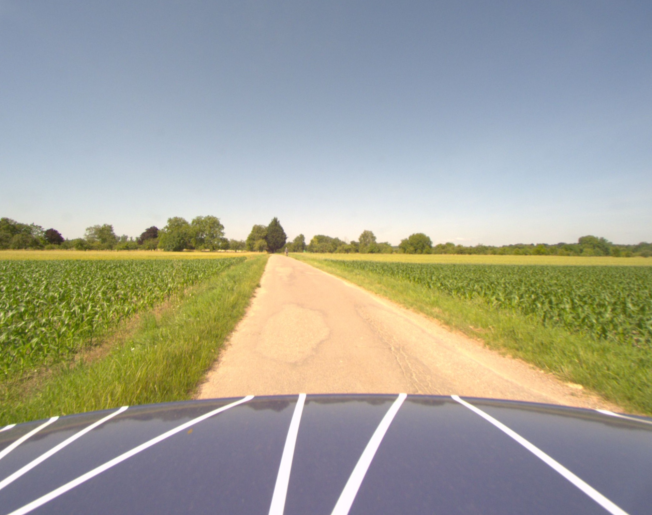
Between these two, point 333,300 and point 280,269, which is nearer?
point 333,300

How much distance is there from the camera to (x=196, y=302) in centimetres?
735

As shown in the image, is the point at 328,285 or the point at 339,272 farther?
the point at 339,272

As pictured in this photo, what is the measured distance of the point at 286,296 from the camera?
9.37m

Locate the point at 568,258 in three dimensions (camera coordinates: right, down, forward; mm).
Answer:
(40135, 168, 52927)

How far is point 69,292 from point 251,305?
20.6 feet

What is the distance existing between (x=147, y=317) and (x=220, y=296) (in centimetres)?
195

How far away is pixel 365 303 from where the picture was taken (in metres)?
8.83

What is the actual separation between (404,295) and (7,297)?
11.1 metres

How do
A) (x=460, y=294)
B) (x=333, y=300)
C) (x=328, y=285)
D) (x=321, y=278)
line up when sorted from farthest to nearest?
(x=321, y=278), (x=328, y=285), (x=460, y=294), (x=333, y=300)

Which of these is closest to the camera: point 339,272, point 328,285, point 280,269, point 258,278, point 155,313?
point 155,313

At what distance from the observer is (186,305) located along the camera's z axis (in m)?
7.16

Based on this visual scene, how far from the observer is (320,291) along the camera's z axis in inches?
417

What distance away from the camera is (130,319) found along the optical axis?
614 cm

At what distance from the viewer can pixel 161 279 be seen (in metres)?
11.7

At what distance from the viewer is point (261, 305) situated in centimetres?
798

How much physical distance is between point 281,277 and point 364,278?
4.27 metres

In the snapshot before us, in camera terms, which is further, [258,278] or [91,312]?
[258,278]

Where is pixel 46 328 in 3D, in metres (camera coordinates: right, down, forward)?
(-5.12, 1.30, 5.08)

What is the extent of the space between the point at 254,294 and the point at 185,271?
33.1 ft

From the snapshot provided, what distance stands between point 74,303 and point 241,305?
15.3ft

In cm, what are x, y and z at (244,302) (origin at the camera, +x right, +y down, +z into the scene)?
(-217, 118, 772)

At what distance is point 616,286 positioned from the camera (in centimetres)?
1680
